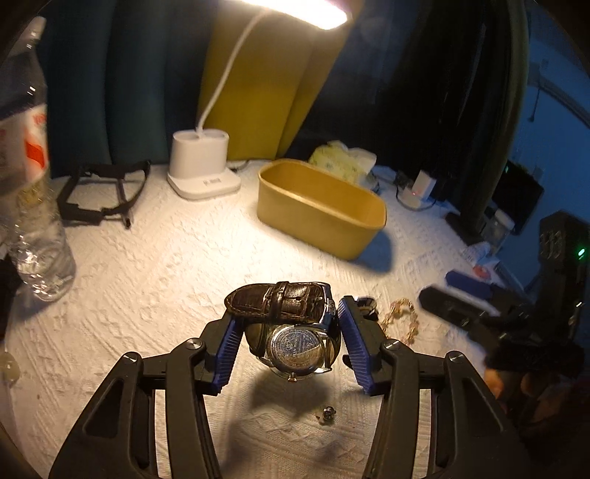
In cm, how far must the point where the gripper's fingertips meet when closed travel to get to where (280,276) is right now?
9.2

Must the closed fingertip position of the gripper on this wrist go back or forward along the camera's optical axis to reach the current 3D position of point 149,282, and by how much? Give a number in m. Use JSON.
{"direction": "forward", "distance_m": 0.037}

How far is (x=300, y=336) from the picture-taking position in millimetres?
87

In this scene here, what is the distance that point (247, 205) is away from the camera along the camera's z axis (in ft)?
0.999

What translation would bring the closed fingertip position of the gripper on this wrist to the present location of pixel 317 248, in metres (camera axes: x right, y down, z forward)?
(0.030, -0.026, 0.139)

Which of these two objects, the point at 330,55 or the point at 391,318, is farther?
the point at 330,55

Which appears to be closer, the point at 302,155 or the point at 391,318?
the point at 391,318

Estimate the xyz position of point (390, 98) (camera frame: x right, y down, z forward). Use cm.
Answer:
(39.9, -57.9, 73.1)

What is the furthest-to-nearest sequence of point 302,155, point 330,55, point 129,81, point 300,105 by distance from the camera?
point 302,155
point 300,105
point 330,55
point 129,81

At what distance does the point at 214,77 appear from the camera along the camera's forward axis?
283 millimetres

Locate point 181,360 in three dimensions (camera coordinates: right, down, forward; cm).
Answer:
(-3.8, 4.1, 6.4)

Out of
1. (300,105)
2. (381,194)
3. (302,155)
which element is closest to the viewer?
(300,105)

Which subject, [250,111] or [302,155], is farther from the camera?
[302,155]

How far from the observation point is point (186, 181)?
291mm

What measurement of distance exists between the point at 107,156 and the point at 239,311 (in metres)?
0.370

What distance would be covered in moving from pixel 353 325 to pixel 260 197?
8.11 inches

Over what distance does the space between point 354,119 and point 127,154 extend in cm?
74.4

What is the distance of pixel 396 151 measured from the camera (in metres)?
0.869

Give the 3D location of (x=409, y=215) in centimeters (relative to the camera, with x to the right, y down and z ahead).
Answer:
(24.8, -5.4, 43.5)

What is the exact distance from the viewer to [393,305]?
0.214 metres

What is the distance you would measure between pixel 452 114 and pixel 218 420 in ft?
4.044

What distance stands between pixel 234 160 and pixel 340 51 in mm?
298

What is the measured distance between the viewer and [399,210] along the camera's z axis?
44.1 cm

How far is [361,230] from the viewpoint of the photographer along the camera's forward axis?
0.233m

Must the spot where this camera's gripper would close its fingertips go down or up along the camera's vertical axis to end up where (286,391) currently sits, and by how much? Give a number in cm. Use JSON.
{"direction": "down", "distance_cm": 7.1}

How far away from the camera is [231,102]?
0.322 m

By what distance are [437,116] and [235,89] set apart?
3.140ft
